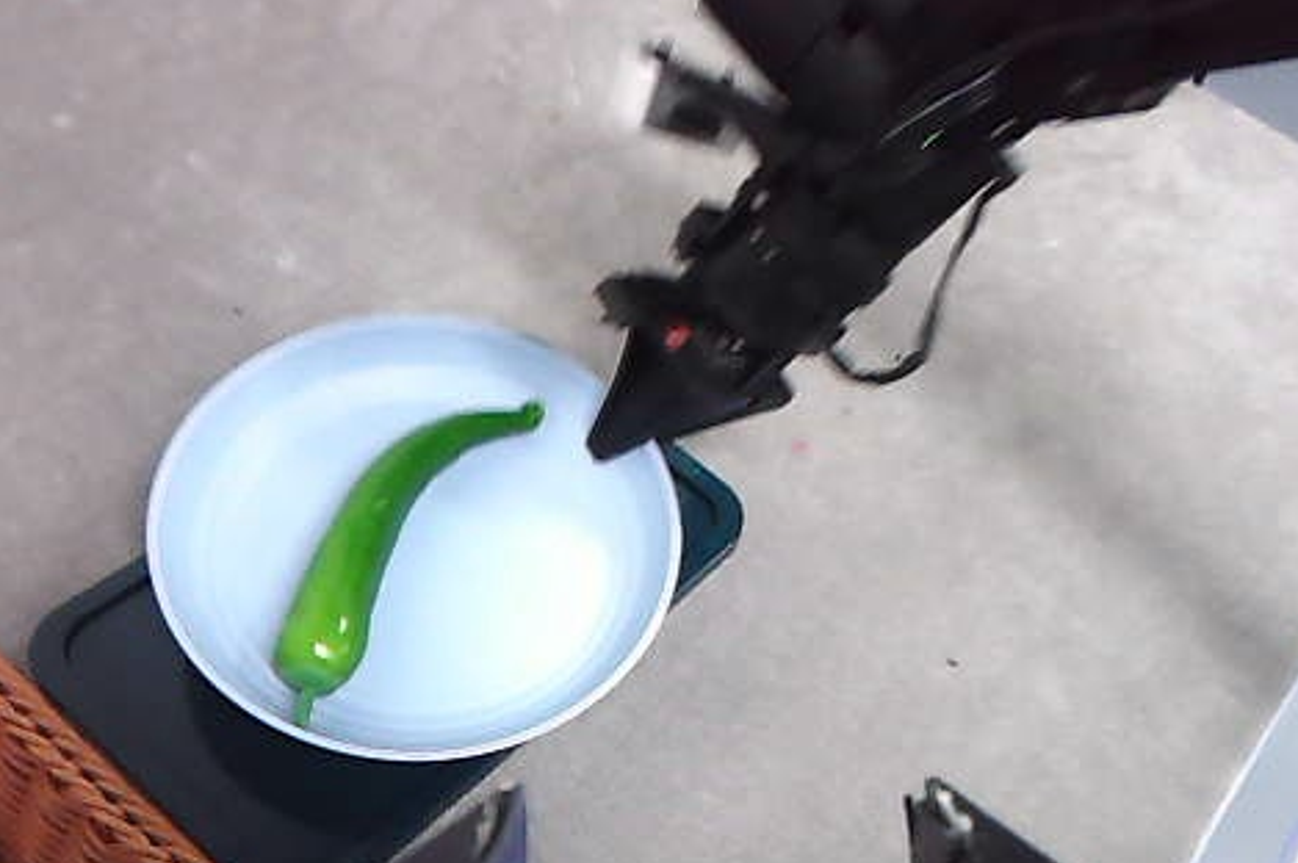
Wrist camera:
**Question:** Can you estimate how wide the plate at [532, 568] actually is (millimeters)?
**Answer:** I'd put it at 206 millimeters.

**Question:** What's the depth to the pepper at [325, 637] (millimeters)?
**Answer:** Looks like 469 millimeters.

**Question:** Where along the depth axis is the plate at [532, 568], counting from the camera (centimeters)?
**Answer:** I'd say 54.1 centimeters.

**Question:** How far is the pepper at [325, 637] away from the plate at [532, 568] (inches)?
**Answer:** approx 4.0 inches

